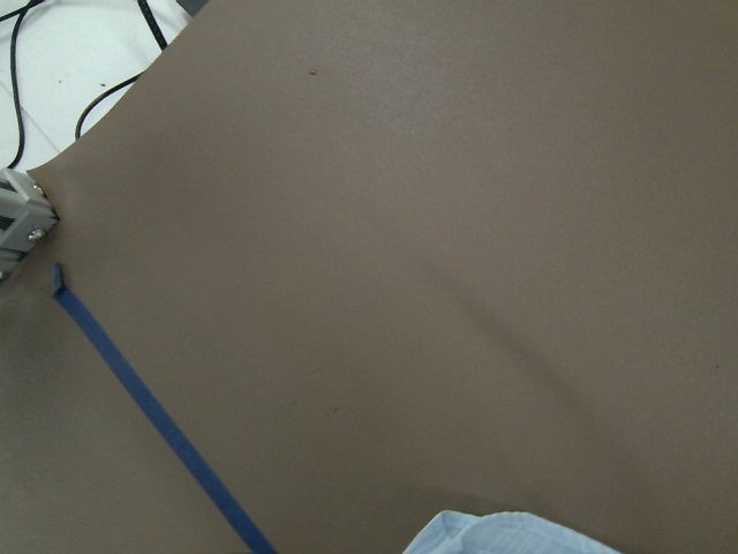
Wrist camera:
How far does the camera sit from the surface at (209,517)? (Unit: centimeters) Roughly is fine. Format: JSON -> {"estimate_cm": 27}
distance from camera to the surface at (347,53)? (Unit: centimeters) Roughly is fine. Format: JSON -> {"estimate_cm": 28}
The surface at (694,232) — depth? (Unit: centimeters) Roughly is fine. Format: JSON -> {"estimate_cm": 24}
Find the depth of the surface at (355,24). (Unit: centimeters) Roughly is fine. Format: JSON -> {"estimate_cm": 29}
How far does the camera sit from the surface at (432,187)? (Unit: centimeters) Roughly is fine. Format: JSON -> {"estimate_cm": 27}
